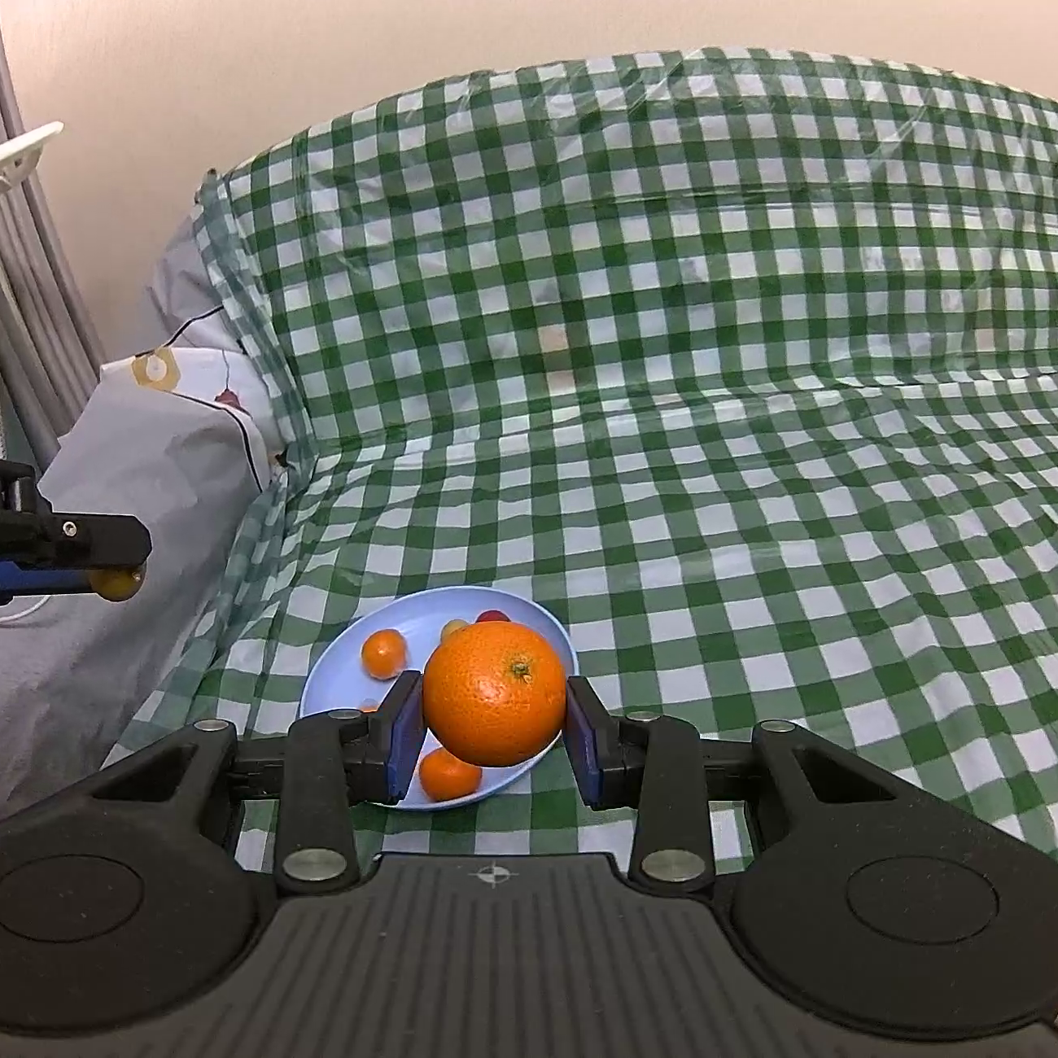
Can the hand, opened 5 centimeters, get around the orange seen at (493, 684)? yep
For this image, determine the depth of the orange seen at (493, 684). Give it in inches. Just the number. 4.9
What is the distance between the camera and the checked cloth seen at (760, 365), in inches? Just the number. 26.7
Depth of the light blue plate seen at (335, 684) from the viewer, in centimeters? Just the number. 43.7
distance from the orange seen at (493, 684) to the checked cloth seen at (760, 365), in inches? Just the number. 27.2
